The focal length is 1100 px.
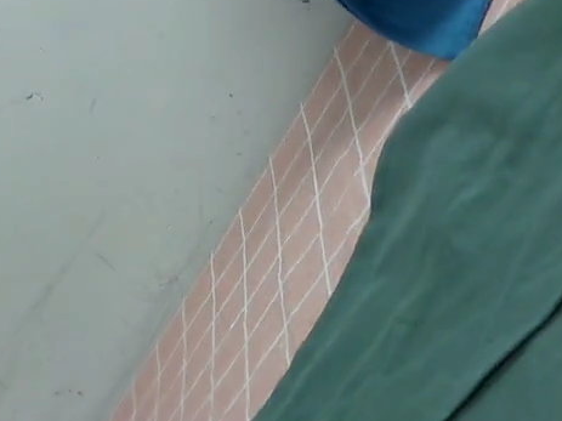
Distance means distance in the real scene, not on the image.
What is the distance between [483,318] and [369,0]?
224 mm

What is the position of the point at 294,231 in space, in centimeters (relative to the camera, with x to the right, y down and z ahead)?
(0.9, 1.4, 72.2)

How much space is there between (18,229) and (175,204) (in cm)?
12.9

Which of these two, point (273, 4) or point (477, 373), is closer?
point (477, 373)

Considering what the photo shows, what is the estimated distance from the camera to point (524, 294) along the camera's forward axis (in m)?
0.43

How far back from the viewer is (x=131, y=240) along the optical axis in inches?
35.10

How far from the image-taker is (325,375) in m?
0.55

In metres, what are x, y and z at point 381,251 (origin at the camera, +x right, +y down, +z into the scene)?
(0.049, 0.020, 0.544)

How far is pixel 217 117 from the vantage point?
0.84 m

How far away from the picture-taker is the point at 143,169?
2.811 feet

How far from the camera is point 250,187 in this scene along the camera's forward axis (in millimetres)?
871

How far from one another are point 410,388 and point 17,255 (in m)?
0.50

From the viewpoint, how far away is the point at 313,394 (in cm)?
55.5

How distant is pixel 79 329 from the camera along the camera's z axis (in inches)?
36.97

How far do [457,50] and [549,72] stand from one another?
13.3 centimetres

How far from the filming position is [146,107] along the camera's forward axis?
0.83 meters

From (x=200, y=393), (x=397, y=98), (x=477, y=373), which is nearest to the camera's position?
(x=477, y=373)

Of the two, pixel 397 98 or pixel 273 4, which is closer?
pixel 397 98

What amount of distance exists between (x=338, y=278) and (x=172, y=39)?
27.4 cm

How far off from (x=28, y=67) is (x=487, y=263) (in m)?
0.46

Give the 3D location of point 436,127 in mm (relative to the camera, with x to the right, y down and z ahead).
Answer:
(70, -37, 511)

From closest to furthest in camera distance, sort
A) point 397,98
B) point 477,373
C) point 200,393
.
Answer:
point 477,373 → point 397,98 → point 200,393
